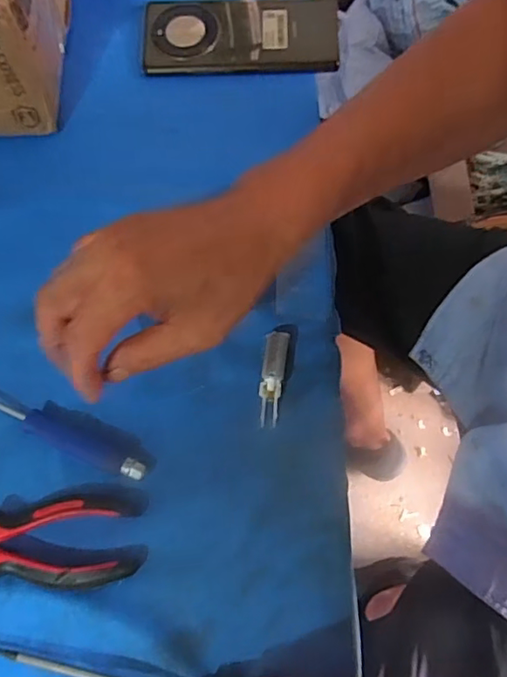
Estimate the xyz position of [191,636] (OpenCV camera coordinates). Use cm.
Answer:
(-3.9, 19.0, 34.2)

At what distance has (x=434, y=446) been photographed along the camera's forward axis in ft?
3.214

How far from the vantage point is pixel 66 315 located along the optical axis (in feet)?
1.016

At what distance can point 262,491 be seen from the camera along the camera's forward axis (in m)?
0.368

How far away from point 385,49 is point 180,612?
954 mm

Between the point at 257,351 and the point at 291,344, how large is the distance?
2.5 cm

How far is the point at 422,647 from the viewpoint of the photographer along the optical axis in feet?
1.540

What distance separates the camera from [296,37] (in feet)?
1.579

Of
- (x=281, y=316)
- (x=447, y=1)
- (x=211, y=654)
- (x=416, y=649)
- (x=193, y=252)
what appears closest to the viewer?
(x=193, y=252)

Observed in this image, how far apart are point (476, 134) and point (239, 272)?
16.8 centimetres

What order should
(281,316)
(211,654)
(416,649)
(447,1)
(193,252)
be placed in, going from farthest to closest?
(447,1), (416,649), (281,316), (211,654), (193,252)

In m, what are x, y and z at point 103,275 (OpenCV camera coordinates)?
(-0.077, -0.032, 0.292)

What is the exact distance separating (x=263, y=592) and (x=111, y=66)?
43.0cm

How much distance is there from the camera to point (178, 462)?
1.250 ft

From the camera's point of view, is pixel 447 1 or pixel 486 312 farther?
pixel 447 1

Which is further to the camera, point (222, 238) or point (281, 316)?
point (281, 316)

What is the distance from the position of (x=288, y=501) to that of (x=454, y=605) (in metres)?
0.226

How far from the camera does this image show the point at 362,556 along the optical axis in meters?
0.935

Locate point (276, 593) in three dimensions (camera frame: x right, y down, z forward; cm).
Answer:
(1.5, 16.6, 34.9)

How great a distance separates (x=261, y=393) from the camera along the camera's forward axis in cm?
38.7

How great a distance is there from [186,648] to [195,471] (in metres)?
0.111

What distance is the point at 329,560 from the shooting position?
353 millimetres

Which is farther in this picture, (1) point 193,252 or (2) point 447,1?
(2) point 447,1
